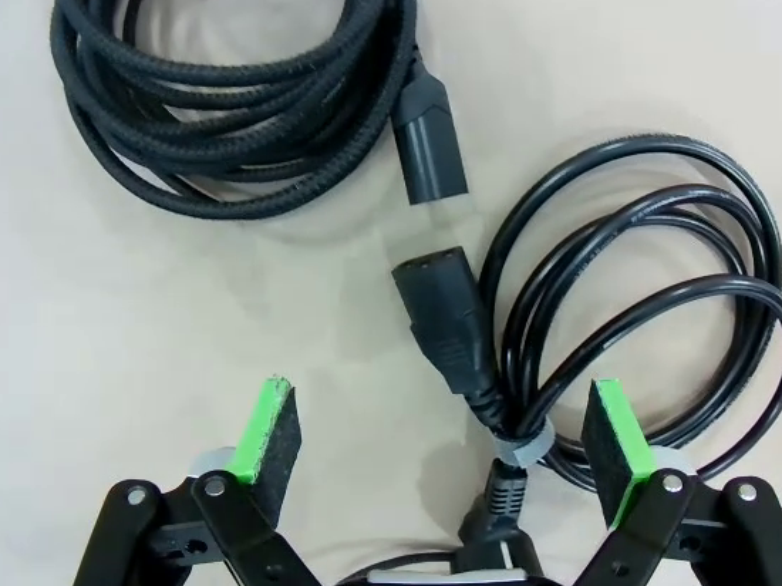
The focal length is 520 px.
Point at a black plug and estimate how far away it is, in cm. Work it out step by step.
Pixel: (445, 322)
Opposite edges: (416, 338), (485, 313)
Size in pixels = sqrt((485 - 416)^2 + (338 - 313)^2) = 73 px
Real size ≈ 2.3 cm
Distance from the camera = focal length * real size / size in pixels = 520 * 2.3 / 73 = 16.4 cm
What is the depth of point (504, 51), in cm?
15.1
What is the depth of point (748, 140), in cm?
16.5
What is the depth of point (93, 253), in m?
0.156
